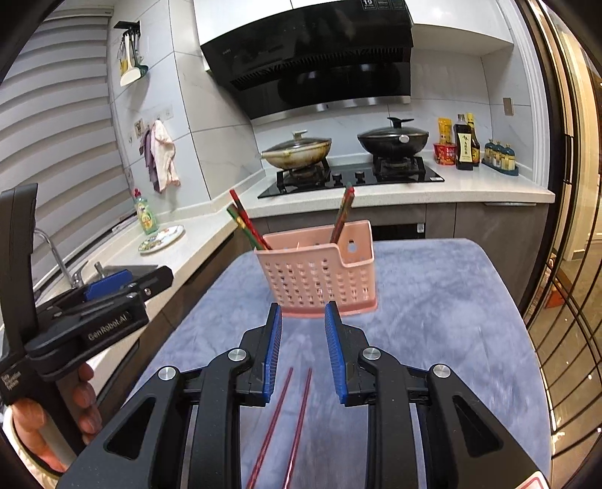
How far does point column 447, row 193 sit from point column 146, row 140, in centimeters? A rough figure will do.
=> 120
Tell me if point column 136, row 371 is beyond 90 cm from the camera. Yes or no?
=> No
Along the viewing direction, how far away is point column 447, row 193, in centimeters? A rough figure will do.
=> 66
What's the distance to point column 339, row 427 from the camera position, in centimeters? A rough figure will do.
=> 23
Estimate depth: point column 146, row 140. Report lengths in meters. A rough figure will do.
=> 0.75
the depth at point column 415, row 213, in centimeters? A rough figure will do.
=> 74
